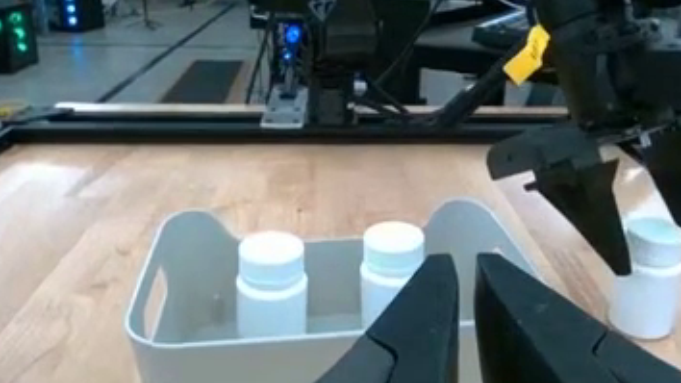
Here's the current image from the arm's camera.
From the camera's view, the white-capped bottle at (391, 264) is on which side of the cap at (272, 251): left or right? Right.
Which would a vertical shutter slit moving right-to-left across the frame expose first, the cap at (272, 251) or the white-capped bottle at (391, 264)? The white-capped bottle.
